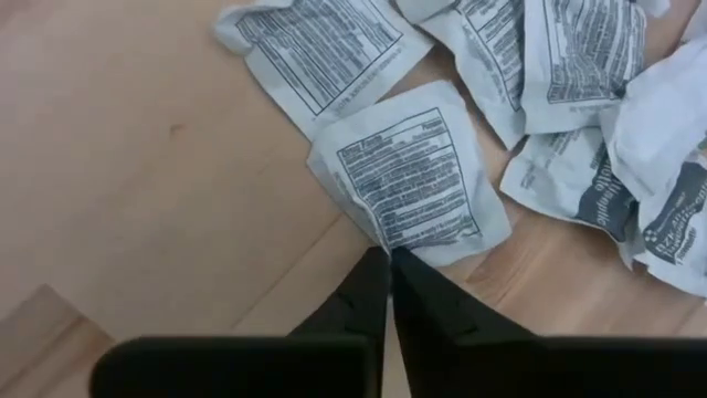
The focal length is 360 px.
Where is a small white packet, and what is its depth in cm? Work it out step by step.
Location: (396, 160)
Opposite edges: (375, 105), (436, 265)
Span in pixels = √((436 - 375)² + (265 - 105)²) = 171 px
True span ≈ 3.8 cm
Depth = focal length · true span / span in pixels = 360 · 3.8 / 171 = 8.0 cm
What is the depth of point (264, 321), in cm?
7.5
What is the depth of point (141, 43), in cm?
7.2
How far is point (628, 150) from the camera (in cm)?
8.4
